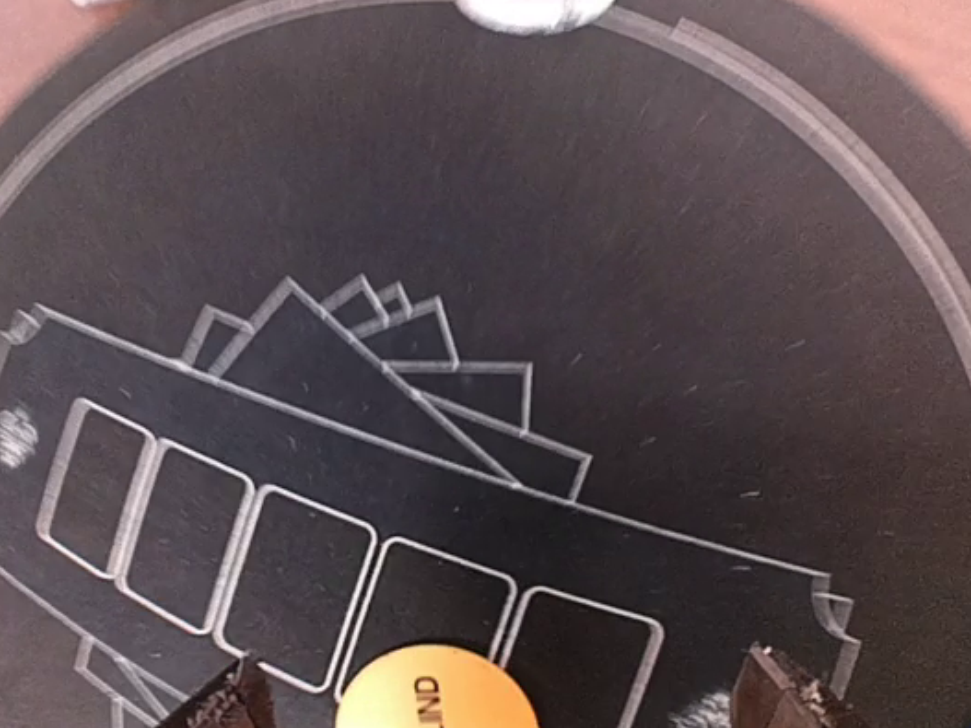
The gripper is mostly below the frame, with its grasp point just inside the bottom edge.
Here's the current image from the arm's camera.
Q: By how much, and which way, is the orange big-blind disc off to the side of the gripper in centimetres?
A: Probably 1.7 cm to the left.
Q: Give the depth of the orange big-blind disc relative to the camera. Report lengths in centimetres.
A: 12.8 cm from the camera.
